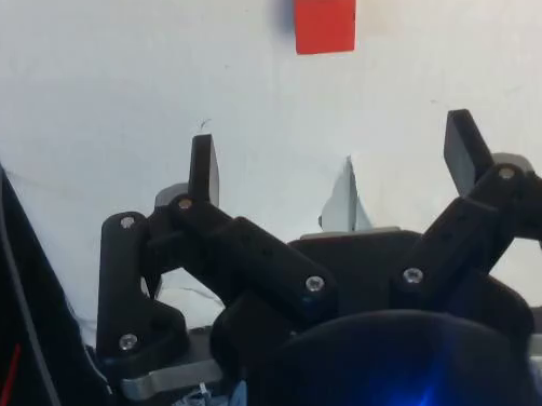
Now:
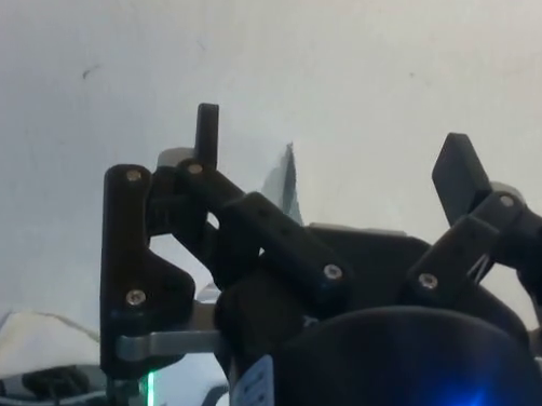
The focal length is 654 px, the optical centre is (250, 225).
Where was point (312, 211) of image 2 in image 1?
[372, 203]
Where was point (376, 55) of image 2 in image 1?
[401, 92]
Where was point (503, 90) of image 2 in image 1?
[505, 105]
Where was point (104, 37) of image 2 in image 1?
[212, 101]
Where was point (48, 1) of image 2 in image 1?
[175, 84]
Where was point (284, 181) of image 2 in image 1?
[349, 184]
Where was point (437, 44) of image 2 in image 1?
[446, 80]
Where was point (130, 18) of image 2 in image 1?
[227, 88]
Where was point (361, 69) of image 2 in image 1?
[392, 102]
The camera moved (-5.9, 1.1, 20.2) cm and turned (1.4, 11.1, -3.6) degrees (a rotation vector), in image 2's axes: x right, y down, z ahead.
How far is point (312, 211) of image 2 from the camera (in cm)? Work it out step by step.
Same point in image 1: (372, 203)
Lens distortion: small
Corrected for the turn = (372, 203) rotated by (-1.4, -11.1, 3.6) degrees = (245, 223)
Disparity in x = 245 - 312 = -67 px
Pixels from centre = 245 - 250 = -5 px
Depth = (focal length * move right - pixels from centre * move ahead) / disparity = (654 * (-5.9) - (-5) * 20.2) / (-67) = (-3858.6 - (-101)) / (-67) = -3757.6 / (-67) = 56.1 cm
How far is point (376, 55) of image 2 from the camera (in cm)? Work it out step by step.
Same point in image 1: (401, 92)
Lens distortion: small
Corrected for the turn = (401, 92) rotated by (-1.4, -11.1, 3.6) degrees = (279, 117)
Disparity in x = 279 - 376 = -97 px
Pixels from centre = 279 - 250 = 29 px
Depth = (focal length * move right - pixels from centre * move ahead) / disparity = (654 * (-5.9) - 29 * 20.2) / (-97) = (-3858.6 - 585.8) / (-97) = -4444.4 / (-97) = 45.8 cm
